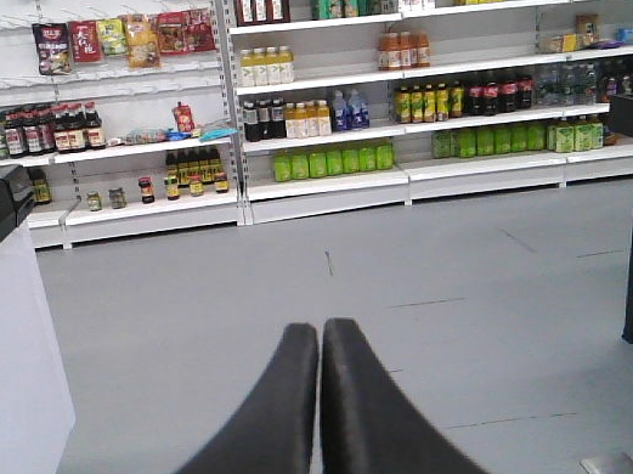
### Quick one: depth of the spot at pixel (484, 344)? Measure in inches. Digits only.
76.0

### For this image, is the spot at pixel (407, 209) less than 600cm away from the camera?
yes

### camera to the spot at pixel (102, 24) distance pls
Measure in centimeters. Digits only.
319.5

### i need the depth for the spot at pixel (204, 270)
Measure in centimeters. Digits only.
271.9

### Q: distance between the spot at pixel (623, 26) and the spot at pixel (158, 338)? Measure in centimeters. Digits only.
327.8

